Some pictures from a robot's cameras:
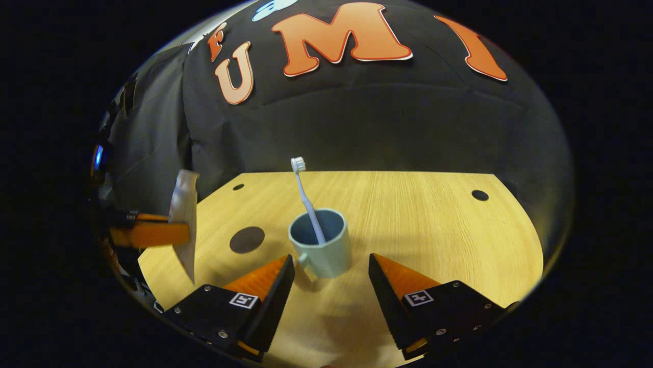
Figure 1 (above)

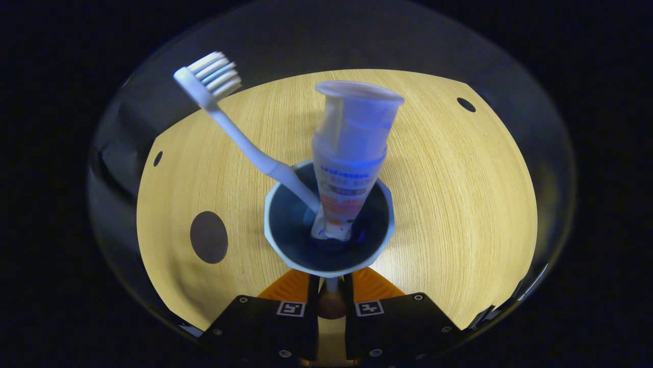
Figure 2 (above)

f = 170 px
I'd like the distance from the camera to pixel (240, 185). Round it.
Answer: 9 inches
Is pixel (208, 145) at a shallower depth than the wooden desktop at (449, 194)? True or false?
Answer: false
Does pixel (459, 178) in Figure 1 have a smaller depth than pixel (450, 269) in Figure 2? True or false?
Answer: false
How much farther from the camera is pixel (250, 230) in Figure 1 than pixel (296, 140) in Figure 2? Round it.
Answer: 5 inches
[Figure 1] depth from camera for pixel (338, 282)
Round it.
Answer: 8 inches
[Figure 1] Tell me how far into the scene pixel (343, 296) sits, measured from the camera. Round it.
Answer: 7 inches
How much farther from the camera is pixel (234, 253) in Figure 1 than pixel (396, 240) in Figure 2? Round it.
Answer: 4 inches
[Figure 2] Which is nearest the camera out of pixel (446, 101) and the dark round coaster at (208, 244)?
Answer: the dark round coaster at (208, 244)
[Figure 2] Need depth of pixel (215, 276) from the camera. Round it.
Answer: 7 inches
